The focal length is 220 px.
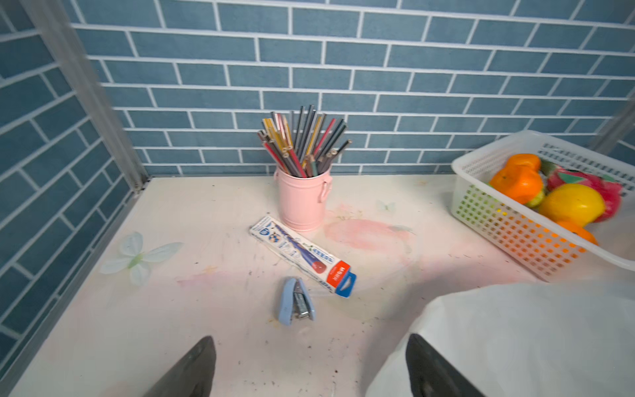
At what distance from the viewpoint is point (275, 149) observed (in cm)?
33.1

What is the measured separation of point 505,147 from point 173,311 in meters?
0.720

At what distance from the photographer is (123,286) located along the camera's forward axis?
0.330m

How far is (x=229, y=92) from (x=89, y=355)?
0.431m

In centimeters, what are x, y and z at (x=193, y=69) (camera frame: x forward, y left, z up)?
(40.6, 21.4, 24.6)

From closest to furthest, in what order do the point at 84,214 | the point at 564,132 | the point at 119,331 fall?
the point at 119,331
the point at 84,214
the point at 564,132

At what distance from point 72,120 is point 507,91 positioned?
88.1 cm

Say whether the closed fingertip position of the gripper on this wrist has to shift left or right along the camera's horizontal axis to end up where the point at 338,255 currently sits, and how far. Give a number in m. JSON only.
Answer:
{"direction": "right", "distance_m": 0.049}

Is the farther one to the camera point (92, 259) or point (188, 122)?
point (188, 122)

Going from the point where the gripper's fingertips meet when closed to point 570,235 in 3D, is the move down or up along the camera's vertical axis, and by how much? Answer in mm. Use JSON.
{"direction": "up", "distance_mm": 22}

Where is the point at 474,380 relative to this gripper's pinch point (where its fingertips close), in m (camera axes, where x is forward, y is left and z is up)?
(0.133, -0.170, -0.111)

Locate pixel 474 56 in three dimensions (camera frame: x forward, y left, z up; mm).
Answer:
(442, -326, 292)

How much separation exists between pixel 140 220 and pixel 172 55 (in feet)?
0.946

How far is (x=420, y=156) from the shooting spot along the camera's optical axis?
582mm

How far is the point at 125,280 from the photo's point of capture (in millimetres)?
338

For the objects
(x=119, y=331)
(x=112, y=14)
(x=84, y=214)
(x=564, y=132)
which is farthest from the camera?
(x=564, y=132)

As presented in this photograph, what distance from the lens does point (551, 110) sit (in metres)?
0.536

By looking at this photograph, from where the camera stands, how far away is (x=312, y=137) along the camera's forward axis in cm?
34.9

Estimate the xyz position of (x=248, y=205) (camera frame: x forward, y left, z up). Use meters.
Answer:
(0.470, 0.132, 0.014)

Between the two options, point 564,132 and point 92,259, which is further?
point 564,132

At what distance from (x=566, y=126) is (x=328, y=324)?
2.515 ft

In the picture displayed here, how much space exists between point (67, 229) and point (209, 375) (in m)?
0.501

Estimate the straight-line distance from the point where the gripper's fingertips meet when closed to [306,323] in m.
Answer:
0.233

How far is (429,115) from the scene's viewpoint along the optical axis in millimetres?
513

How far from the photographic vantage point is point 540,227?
1.094 feet

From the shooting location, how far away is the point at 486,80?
0.477 metres

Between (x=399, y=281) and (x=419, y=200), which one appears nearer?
(x=399, y=281)
